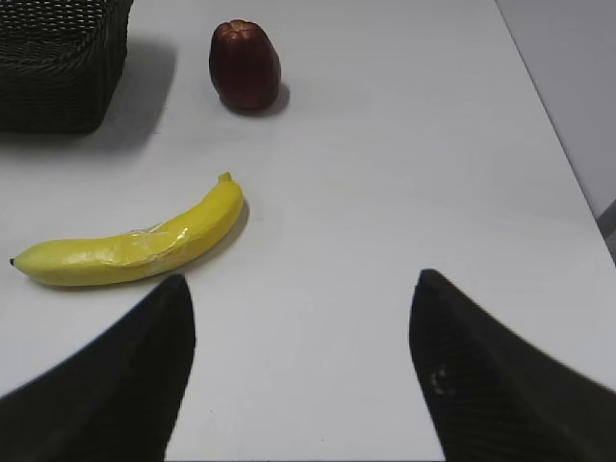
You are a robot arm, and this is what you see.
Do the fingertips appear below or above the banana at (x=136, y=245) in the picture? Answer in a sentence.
In the picture, the fingertips are below the banana at (x=136, y=245).
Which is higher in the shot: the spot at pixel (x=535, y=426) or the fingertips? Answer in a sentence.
The fingertips are higher in the shot.
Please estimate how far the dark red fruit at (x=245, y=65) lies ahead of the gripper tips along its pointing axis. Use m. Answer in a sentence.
The dark red fruit at (x=245, y=65) is 0.377 m ahead.
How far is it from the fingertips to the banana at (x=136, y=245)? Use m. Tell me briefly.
0.273 m.
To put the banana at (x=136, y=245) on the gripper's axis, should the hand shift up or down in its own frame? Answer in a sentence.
To aim directly at the banana at (x=136, y=245), the end effector must shift, in its own frame, down.
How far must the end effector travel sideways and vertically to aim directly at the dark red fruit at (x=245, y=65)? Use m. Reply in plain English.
0.050 m to the left and 0.014 m up in the tool frame.
